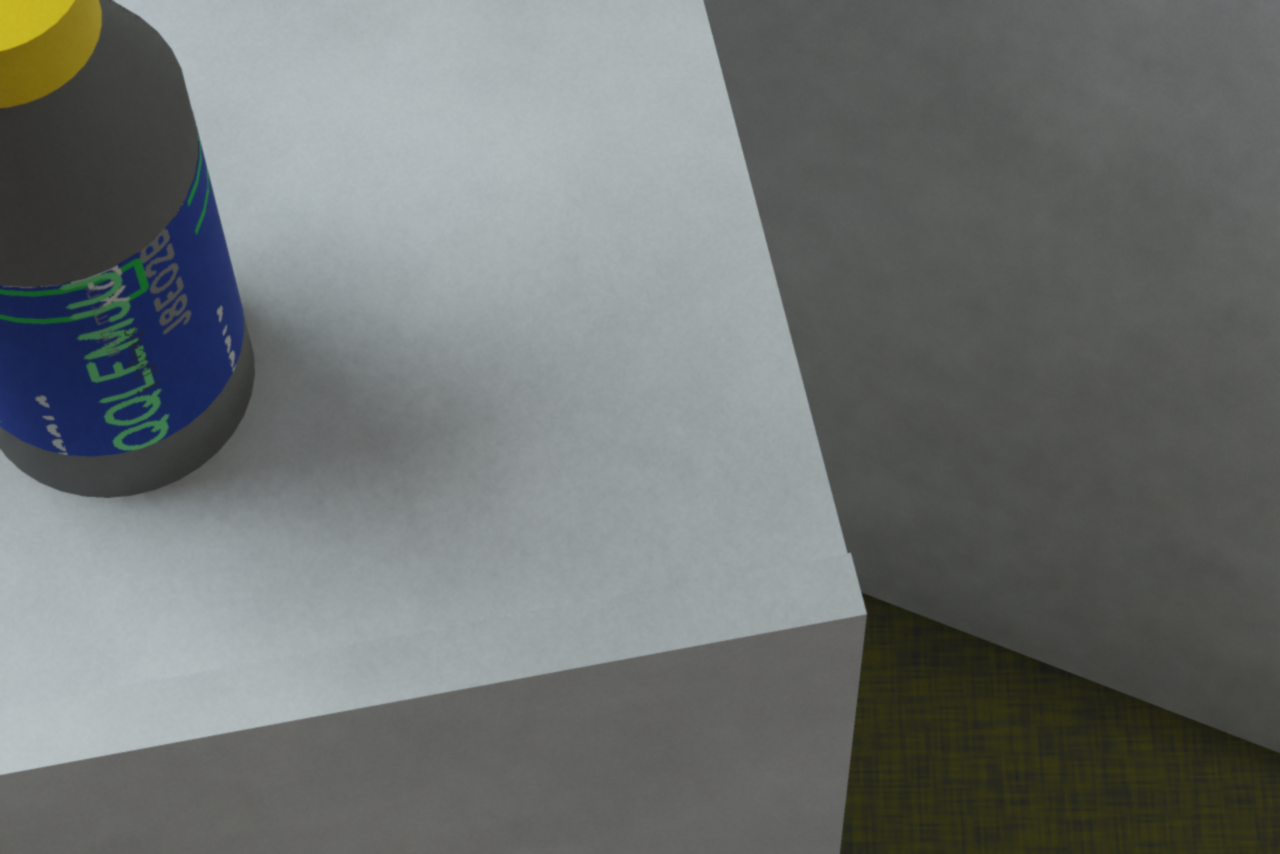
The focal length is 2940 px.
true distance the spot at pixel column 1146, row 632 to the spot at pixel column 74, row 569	665 mm
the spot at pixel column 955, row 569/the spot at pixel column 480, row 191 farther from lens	The spot at pixel column 955, row 569
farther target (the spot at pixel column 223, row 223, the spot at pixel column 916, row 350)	The spot at pixel column 916, row 350
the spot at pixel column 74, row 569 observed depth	507 mm
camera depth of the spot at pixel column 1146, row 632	1103 mm
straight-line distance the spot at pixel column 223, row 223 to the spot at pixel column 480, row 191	48 mm
